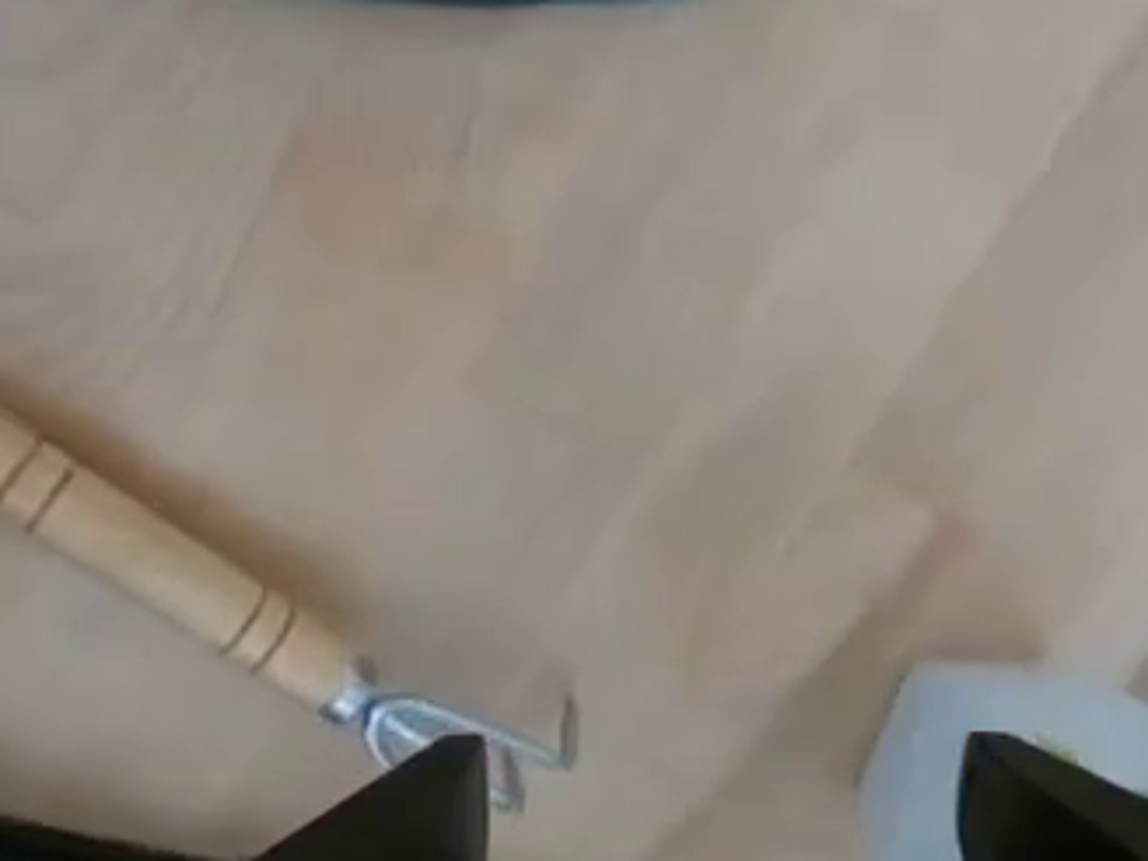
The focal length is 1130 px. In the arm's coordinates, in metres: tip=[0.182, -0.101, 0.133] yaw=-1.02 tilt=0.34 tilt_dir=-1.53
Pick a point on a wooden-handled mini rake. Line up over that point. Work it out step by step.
Wooden-handled mini rake: pixel (201, 596)
Going straight down, the gripper lands at: (454, 338)
Error right in the picture ~ -0.057 m
Error up in the picture ~ -0.047 m
Picture right, in the arm's axes = (cos(yaw), sin(yaw)) = (cos(-1.02), sin(-1.02)) = (0.523, -0.852)
Picture up, in the arm's axes = (-sin(yaw), cos(yaw)) = (0.852, 0.523)
Move = error right * picture right + error up * picture up = -0.057 * (0.523, -0.852) + (-0.047) * (0.852, 0.523) = (-0.070, 0.024) m
Goal = tip + move = (0.182, -0.101) + (-0.070, 0.024) = (0.112, -0.077) m
Length of the move = sqrt((-0.070)**2 + 0.024**2) = 0.074 m
Lined up to begin with (within 0.02 m)? 0.074 >= 0.02, so no
